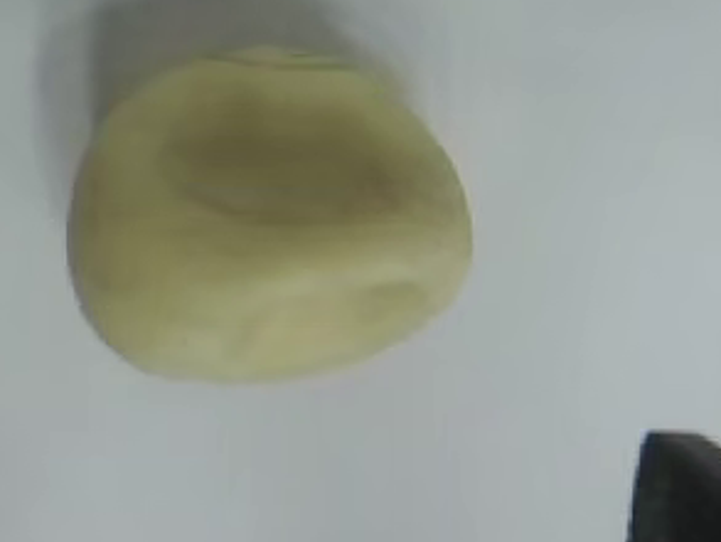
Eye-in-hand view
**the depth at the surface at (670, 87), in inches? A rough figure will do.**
That's 8 in.

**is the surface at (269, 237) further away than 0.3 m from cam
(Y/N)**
N

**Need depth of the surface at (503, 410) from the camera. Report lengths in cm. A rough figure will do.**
The depth is 22 cm.

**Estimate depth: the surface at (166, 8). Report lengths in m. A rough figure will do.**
Roughly 0.20 m from the viewpoint.

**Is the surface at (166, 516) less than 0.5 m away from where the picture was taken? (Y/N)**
Y

